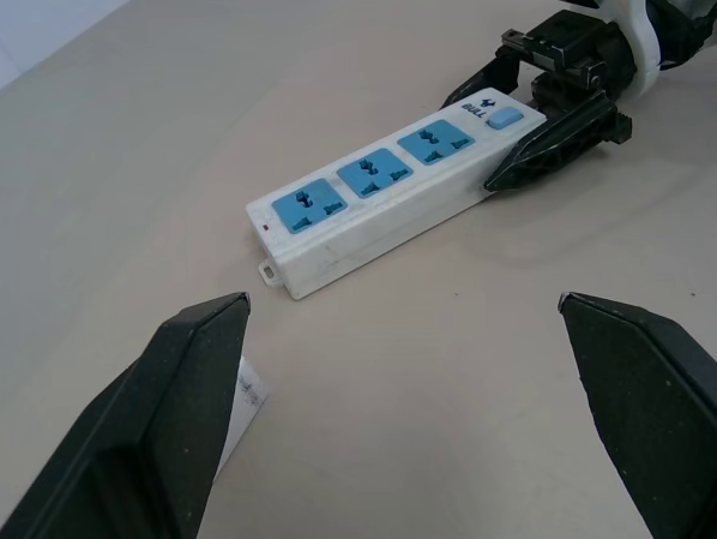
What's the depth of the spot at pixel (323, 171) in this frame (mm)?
It's about 271 mm away.
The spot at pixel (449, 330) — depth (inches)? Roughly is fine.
Depth: 9 in.
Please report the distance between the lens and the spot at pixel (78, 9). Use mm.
Estimated at 632 mm.
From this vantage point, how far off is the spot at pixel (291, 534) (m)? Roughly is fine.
Approximately 0.17 m.
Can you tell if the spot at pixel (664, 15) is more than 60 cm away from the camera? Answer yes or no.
no
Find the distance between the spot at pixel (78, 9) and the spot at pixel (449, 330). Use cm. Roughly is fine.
Roughly 70 cm in a straight line.
